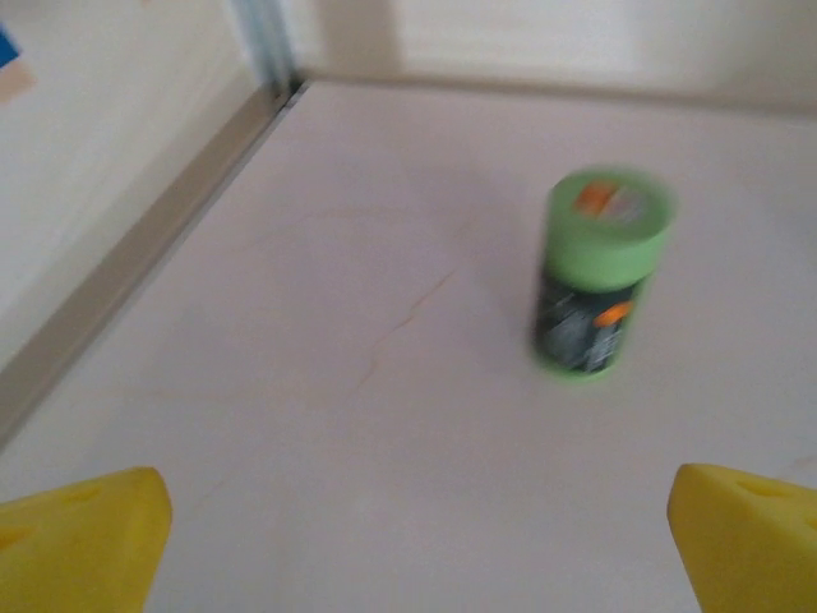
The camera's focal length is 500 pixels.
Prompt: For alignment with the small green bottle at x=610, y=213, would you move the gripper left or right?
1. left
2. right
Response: 2

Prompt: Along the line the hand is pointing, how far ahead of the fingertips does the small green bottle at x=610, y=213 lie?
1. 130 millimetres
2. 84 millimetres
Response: 1

